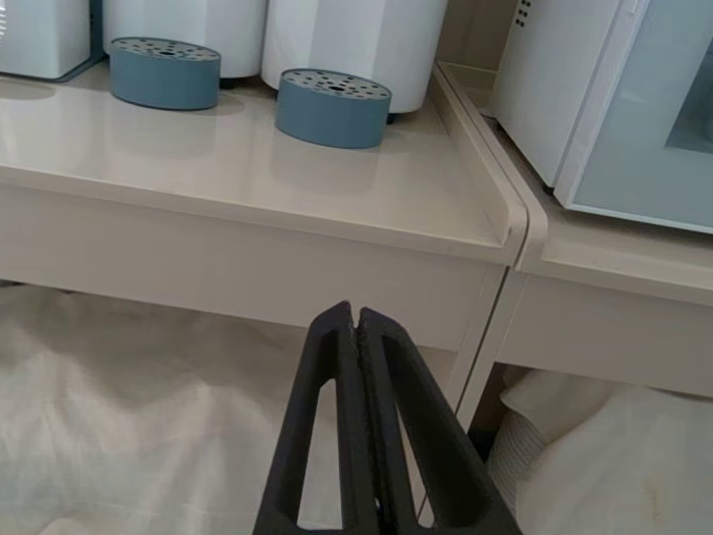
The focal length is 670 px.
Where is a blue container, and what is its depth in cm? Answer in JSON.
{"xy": [331, 110], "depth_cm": 65.6}
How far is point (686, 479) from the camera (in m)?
0.764
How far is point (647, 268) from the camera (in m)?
0.536
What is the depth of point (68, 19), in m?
0.715
